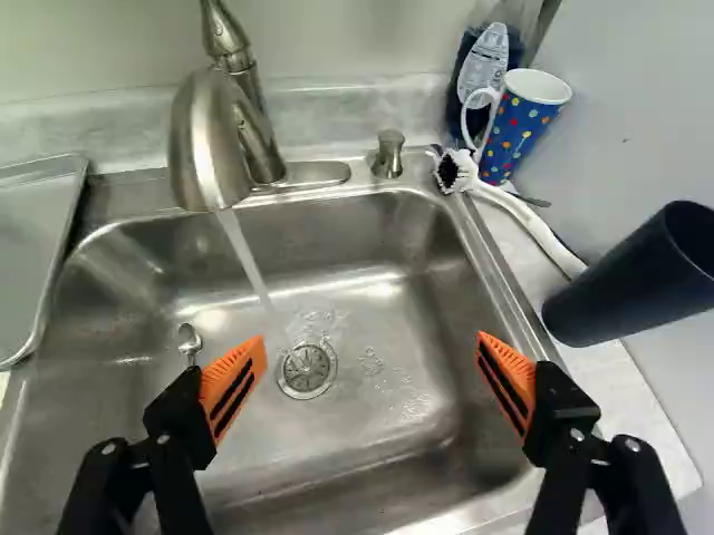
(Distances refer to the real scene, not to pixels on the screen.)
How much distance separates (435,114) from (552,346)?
16.54 inches

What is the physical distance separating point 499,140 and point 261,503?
0.63m

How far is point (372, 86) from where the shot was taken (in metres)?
0.42

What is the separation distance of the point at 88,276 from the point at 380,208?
42.9 centimetres

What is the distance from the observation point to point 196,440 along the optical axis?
4.44 inches

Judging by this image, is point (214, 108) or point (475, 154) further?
point (475, 154)

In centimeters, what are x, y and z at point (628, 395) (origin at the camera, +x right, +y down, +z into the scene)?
(30.4, 13.7, 30.3)

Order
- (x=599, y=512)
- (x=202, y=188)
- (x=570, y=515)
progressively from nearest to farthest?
1. (x=570, y=515)
2. (x=202, y=188)
3. (x=599, y=512)

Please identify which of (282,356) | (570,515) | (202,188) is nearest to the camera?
(570,515)

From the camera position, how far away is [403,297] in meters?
0.56

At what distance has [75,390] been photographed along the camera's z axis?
303 mm

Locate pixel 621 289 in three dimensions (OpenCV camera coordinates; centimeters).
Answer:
(22.8, 1.0, 23.5)

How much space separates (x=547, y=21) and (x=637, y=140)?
22.9cm

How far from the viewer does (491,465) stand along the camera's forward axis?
0.33 metres

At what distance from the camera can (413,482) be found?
352 millimetres

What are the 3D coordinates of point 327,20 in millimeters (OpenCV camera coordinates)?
(-55, -349, 354)

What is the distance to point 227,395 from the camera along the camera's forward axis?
0.14 m

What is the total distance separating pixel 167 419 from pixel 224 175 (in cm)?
14.4

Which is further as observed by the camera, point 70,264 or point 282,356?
point 282,356

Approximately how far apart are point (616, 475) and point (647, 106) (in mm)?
368

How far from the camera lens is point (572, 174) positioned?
36.5 cm

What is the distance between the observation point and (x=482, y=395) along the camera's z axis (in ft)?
1.30

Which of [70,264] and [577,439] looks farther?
[70,264]
